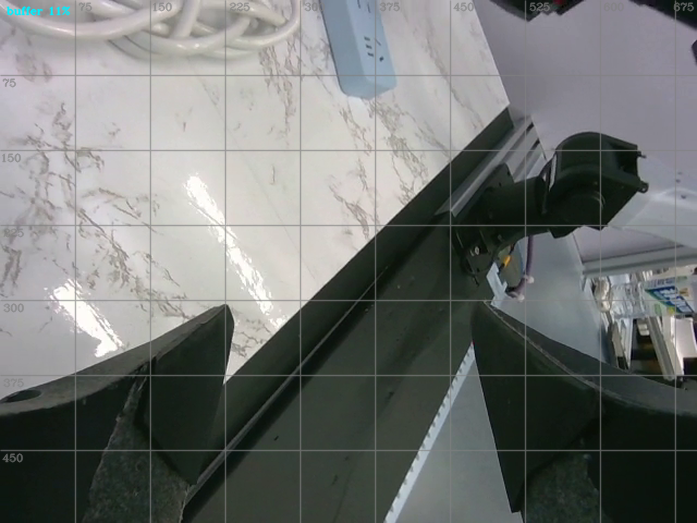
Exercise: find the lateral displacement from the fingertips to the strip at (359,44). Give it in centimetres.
0.6 right

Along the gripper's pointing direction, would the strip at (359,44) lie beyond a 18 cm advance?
Yes

